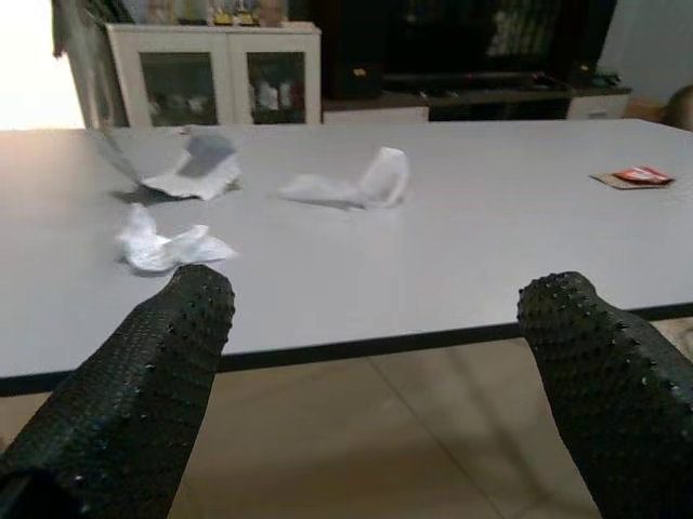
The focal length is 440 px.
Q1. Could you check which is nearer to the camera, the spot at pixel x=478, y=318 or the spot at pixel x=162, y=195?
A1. spot at pixel x=478, y=318

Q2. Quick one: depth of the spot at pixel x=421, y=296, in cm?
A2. 33.5

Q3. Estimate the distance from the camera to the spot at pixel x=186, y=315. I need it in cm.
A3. 7.3

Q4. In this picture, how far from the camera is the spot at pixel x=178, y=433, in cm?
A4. 7.1

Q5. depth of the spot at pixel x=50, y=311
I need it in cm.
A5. 29.9

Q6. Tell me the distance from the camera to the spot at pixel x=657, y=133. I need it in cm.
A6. 93.0

